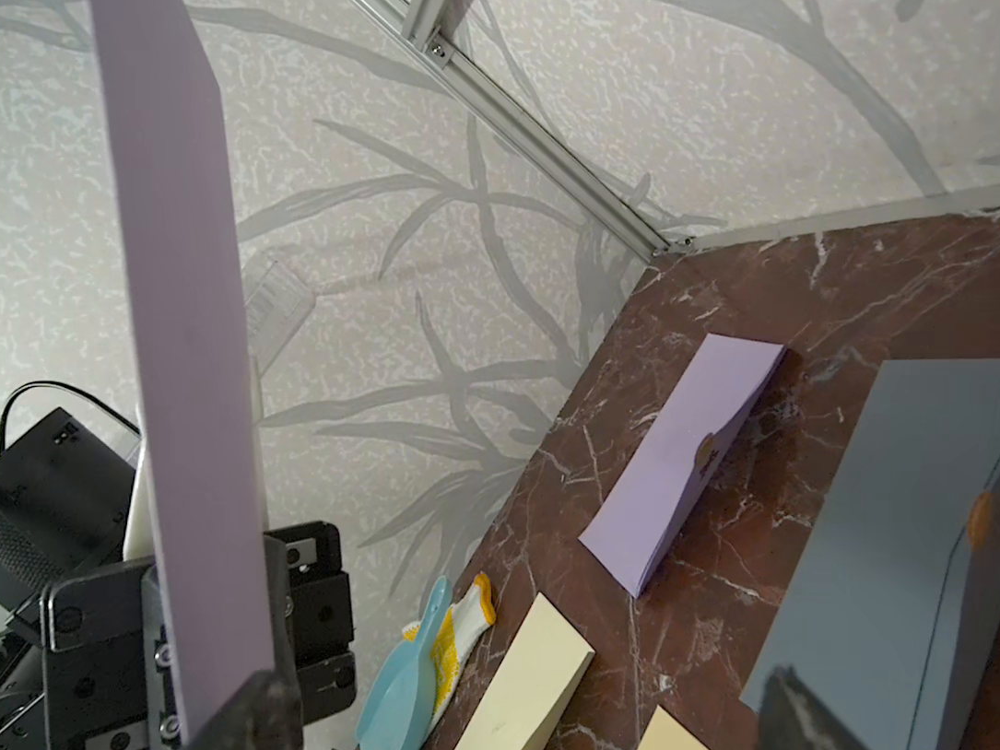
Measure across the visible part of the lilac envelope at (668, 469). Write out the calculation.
True size ≈ 21.9 cm
Edge pixels: (608, 568), (748, 340)
Size in the image = √((748 − 608)² + (568 − 340)²) = 268 px
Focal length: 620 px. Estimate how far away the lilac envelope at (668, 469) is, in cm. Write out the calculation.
Distance = focal length × true size ÷ size in the image = 620 × 21.9 ÷ 268 = 50.7 cm
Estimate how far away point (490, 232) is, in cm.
79.9
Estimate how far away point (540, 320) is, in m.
0.824
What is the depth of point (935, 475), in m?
0.338
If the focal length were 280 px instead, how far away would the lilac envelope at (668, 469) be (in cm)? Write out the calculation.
Distance = focal length × true size ÷ size in the image = 280 × 21.9 ÷ 268 = 22.9 cm
